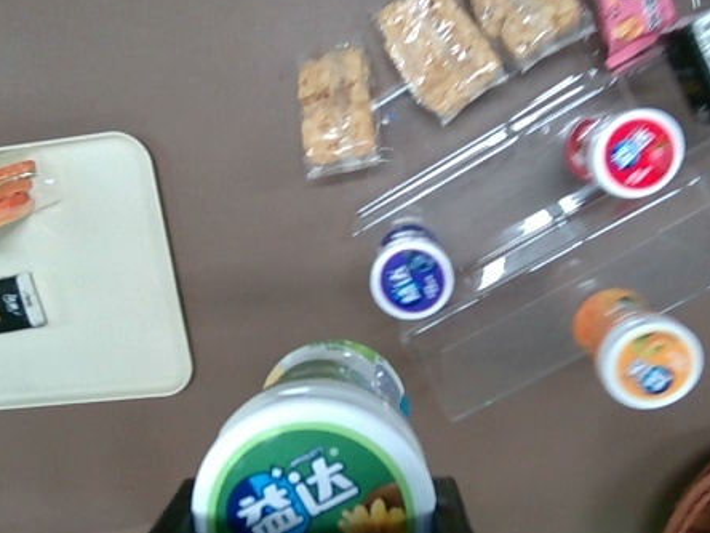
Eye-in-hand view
The spot at 50,461 sits 0.666 m from the camera.
Between the spot at 477,122 and the spot at 330,240, the distance is 0.172 m.
The nearer to the camera, of the spot at 694,40 and the spot at 330,240, is the spot at 694,40.
Between the spot at 477,122 and the spot at 106,400, the one more in the foreground is the spot at 477,122.
The Euclidean distance from the spot at 39,192 to the spot at 358,336 measures 0.341 m.
The spot at 39,192 appears at a camera distance of 0.602 m.
distance from the spot at 694,40 to the spot at 106,400 is roughly 0.612 m
